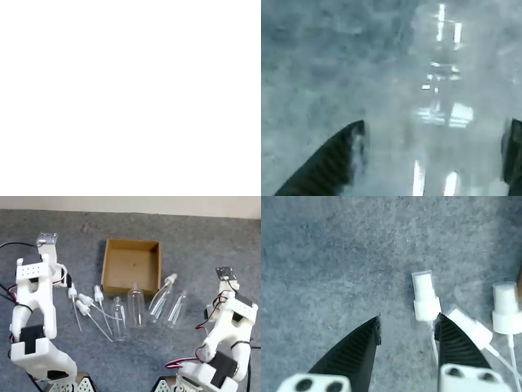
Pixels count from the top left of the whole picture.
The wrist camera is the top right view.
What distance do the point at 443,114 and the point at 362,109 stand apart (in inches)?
1.15

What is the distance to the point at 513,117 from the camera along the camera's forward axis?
0.149 meters

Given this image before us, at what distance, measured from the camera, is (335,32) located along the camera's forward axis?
0.141 meters

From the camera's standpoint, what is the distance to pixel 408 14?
0.138m

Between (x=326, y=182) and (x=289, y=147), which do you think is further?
(x=289, y=147)

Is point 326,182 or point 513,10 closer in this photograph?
point 326,182

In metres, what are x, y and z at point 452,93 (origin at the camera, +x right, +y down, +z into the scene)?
(0.022, -0.002, 0.145)

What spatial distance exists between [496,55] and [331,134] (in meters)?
0.066

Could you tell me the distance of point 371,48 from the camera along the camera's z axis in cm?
14.2

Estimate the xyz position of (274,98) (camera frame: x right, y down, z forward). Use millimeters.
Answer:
(-40, 0, 149)

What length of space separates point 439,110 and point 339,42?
0.042 m

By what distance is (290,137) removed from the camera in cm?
15.3

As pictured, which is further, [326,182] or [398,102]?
[398,102]

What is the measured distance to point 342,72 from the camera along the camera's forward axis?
5.72 inches

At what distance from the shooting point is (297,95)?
0.148 metres

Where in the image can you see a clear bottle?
[438, 67]

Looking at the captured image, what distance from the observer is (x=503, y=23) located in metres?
0.139
